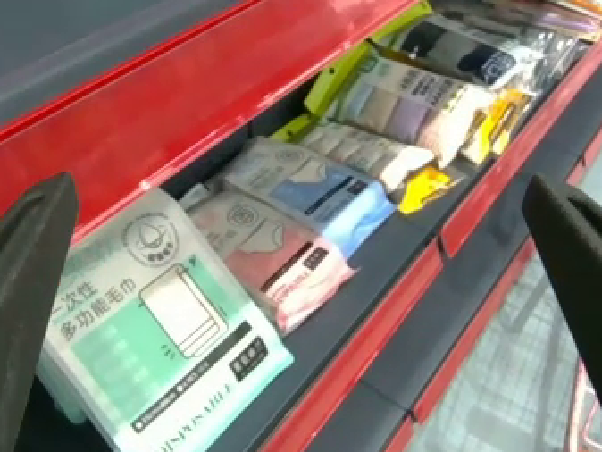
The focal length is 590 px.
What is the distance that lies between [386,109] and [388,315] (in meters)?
0.30

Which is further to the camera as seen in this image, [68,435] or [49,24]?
[68,435]

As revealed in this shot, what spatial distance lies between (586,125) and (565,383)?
73.8 centimetres

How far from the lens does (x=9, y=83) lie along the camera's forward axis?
0.16 meters

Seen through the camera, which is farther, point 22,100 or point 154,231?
point 154,231

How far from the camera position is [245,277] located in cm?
60.7

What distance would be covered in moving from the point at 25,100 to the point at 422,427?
3.466 ft

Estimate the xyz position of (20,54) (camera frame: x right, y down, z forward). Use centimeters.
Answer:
(-8.6, -5.2, 17.2)

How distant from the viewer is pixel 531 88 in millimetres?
868

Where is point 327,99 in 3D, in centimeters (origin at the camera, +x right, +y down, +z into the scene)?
(3.7, -18.6, 85.8)

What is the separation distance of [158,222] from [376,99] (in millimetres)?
411

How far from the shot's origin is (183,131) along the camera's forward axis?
0.20 m

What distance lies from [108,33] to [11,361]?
0.403 feet

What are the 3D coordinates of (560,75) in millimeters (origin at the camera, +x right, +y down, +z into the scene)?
(423, -247, 986)

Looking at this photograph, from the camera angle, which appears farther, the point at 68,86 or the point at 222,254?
the point at 222,254

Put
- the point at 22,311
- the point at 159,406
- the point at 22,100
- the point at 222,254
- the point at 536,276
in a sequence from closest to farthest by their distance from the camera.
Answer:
the point at 22,311
the point at 22,100
the point at 159,406
the point at 222,254
the point at 536,276

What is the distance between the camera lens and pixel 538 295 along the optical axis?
1.31m

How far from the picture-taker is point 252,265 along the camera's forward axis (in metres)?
0.62

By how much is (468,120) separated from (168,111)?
66.9 centimetres

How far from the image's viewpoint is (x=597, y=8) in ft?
3.71

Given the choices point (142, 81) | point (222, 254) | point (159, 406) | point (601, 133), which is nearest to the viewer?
point (142, 81)

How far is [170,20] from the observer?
7.60 inches

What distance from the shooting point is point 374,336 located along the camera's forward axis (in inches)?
25.33
